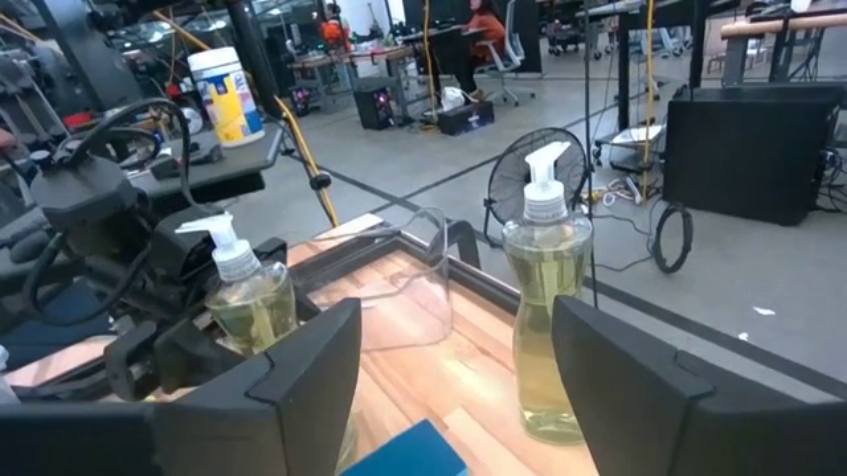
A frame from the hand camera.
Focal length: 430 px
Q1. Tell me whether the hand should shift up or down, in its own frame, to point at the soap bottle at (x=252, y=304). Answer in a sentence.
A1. To aim directly at the soap bottle at (x=252, y=304), the end effector must shift, in its own frame, down.

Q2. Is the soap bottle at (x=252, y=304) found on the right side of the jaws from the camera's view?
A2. no

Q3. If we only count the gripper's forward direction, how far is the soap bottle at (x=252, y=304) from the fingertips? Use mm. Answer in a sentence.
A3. The remaining forward travel before the fingers are even with the soap bottle at (x=252, y=304) is 180mm.

